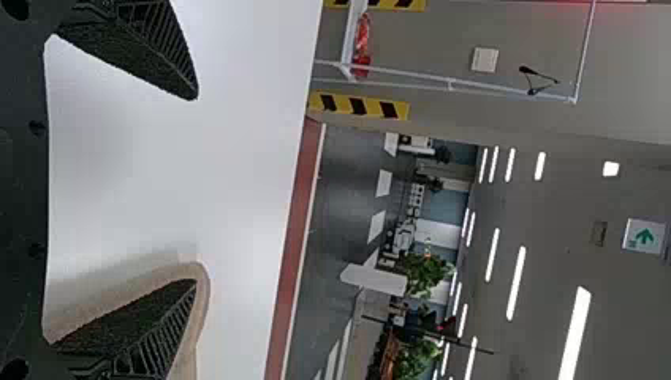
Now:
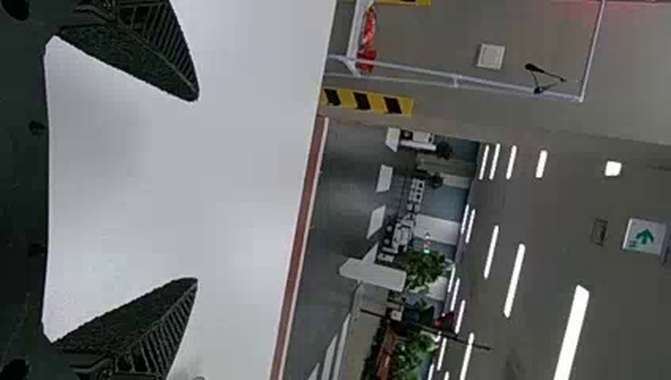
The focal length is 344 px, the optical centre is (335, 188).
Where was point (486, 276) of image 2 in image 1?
[488, 279]
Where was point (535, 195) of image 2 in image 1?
[535, 198]
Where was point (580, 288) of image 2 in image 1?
[581, 290]
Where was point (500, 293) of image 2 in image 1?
[502, 297]
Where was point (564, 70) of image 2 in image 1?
[557, 72]
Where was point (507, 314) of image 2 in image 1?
[509, 317]
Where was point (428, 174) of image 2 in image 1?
[427, 179]
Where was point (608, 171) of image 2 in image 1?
[606, 172]
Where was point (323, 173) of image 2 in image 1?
[322, 178]
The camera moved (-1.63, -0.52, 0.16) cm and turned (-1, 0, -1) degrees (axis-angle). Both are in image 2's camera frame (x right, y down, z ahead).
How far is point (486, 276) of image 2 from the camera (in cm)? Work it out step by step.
Match in image 1: (488, 279)
Lens distortion: small
Corrected for the turn = (488, 279) rotated by (1, 0, 1) degrees = (486, 275)
Shift in y = 275 - 276 = -1 px, too small to triangulate
Estimated depth ≈ 795.4 cm
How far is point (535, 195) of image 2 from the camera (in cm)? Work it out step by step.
Match in image 1: (535, 198)
Lens distortion: small
Corrected for the turn = (535, 198) rotated by (1, 0, 1) degrees = (535, 195)
Shift in x = 535 - 535 = 0 px, too small to triangulate
Estimated depth ≈ 574.3 cm
